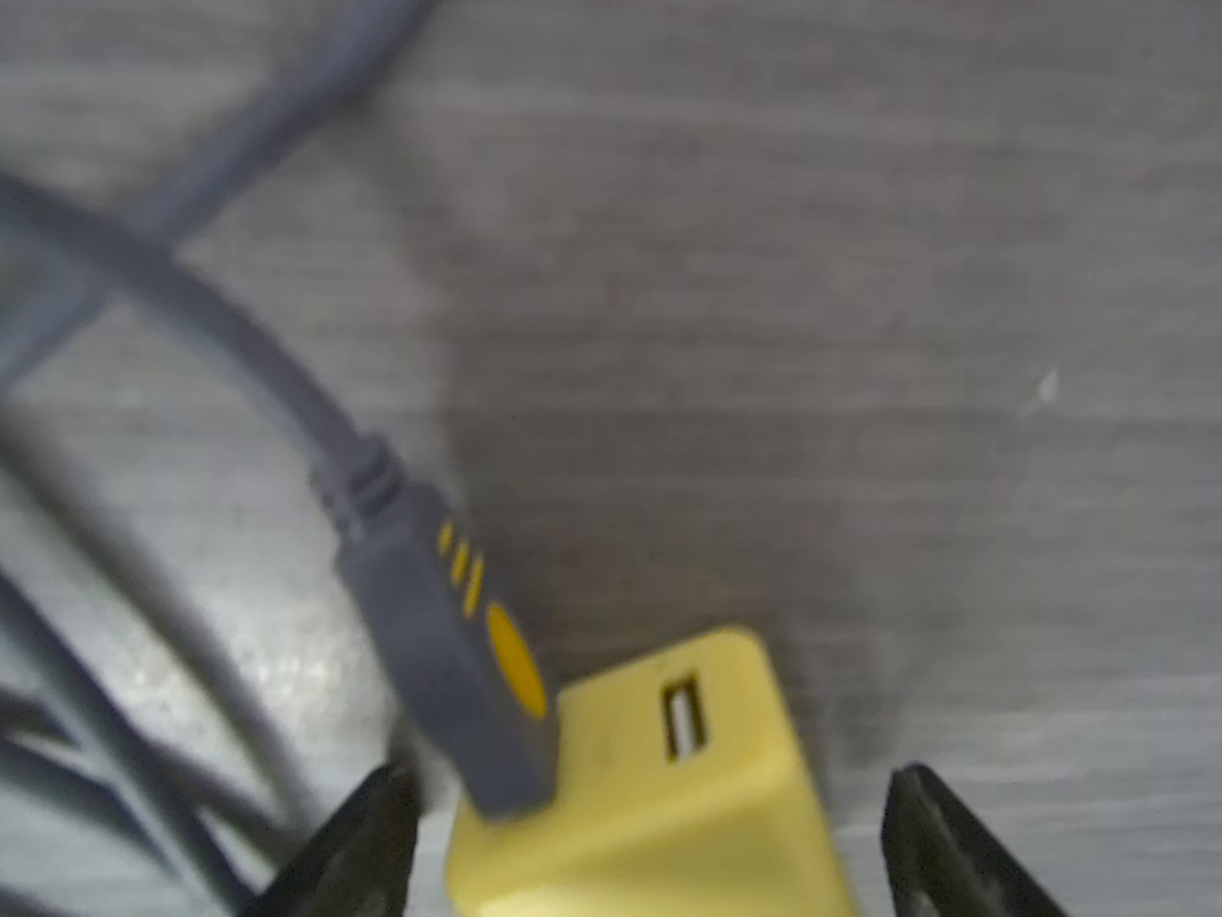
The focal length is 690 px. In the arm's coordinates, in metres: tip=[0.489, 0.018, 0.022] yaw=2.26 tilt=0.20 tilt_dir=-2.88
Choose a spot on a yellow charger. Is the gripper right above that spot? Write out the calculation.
Yellow charger: pixel (662, 896)
Spot straight below the gripper: (668, 797)
Gap right in the picture ~ -0.002 m
Gap up in the picture ~ 0.005 m (as if seen from straight overhead; perspective puts the point's pixel below the landing spot)
Picture right, in the arm's axes = (cos(yaw), sin(yaw)) = (cos(2.26), sin(2.26)) = (-0.636, 0.772)
Picture up, in the arm's axes = (-sin(yaw), cos(yaw)) = (-0.772, -0.636)
Move = gap right * picture right + gap up * picture up = -0.002 * (-0.636, 0.772) + 0.005 * (-0.772, -0.636) = (-0.003, -0.005) m
Goal = tip + move = (0.489, 0.018) + (-0.003, -0.005) = (0.486, 0.013) m
Length of the move = sqrt((-0.003)**2 + (-0.005)**2) = 0.006 m
Lined up (within 0.02 m)? 0.006 < 0.02, so yes
